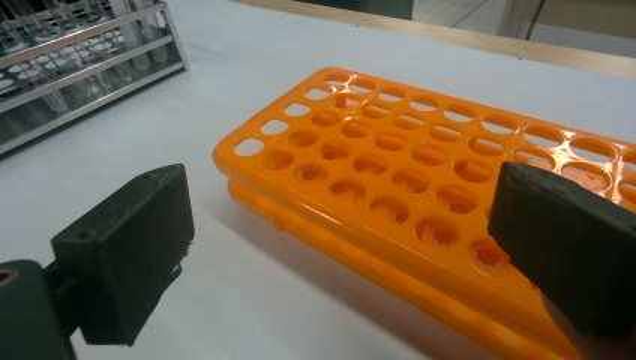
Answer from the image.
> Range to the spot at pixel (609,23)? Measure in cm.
113.1 centimetres
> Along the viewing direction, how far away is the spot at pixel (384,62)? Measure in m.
0.357 metres
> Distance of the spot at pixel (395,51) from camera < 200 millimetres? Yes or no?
No
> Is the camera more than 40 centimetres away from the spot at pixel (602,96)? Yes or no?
No
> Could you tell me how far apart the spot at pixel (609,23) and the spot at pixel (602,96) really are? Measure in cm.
124.2 centimetres
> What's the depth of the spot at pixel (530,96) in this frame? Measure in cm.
28.9 centimetres
